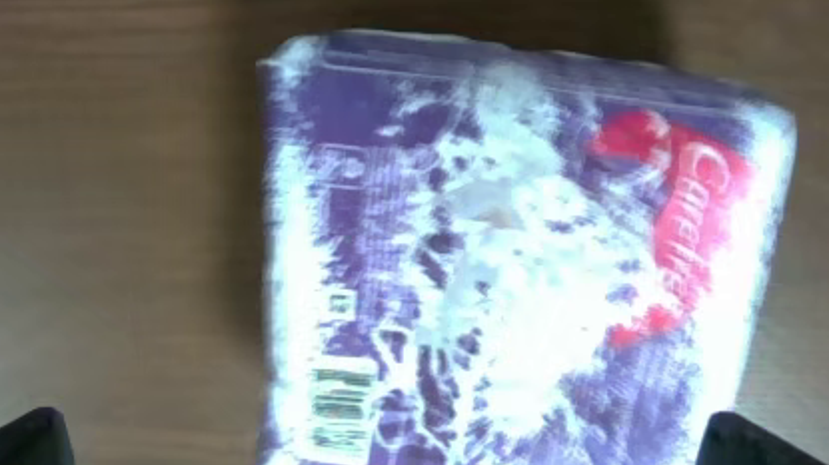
Input: open gripper how much for the barcode at 340,434, in mm? Just the number.
Output: 15
